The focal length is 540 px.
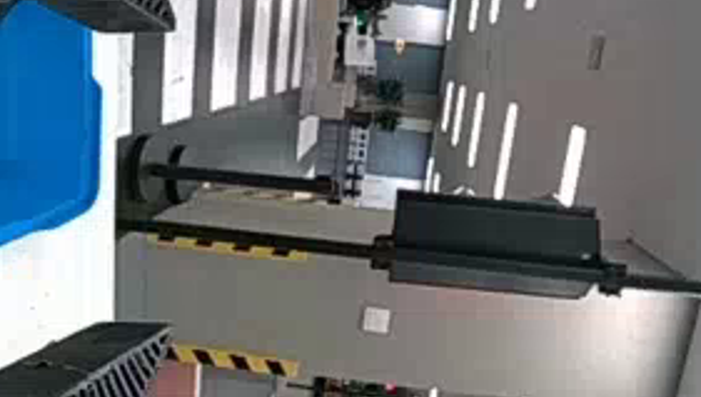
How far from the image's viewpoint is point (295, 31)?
595.1cm

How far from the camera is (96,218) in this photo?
0.682 metres

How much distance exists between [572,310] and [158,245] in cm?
204.4

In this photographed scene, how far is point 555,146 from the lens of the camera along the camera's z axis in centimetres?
505.1

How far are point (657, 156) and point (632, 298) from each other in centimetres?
102.6

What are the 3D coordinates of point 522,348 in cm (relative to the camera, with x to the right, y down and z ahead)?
(85.7, 74.4, 268.1)

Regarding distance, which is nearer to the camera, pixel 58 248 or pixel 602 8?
pixel 58 248

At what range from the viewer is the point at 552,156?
5.073 meters

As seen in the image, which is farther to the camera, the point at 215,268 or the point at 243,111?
the point at 243,111

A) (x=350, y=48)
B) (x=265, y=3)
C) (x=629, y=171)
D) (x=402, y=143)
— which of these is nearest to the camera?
(x=629, y=171)

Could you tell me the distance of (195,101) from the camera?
313.5cm

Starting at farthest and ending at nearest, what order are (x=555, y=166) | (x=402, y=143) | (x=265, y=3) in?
(x=402, y=143) > (x=555, y=166) > (x=265, y=3)

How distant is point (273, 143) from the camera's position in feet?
18.193

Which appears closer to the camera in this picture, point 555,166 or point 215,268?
point 215,268

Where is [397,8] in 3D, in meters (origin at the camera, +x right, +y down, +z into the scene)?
(0.950, -3.789, 10.592)

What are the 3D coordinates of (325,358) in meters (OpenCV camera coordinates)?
(-0.124, 0.807, 2.766)

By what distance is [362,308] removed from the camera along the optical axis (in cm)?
269.0

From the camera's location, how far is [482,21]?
31.085ft

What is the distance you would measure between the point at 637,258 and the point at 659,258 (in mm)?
126

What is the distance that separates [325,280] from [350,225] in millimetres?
422

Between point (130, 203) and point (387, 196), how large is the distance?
28.049 feet

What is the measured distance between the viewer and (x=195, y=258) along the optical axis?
2678mm

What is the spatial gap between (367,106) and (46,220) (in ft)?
33.481
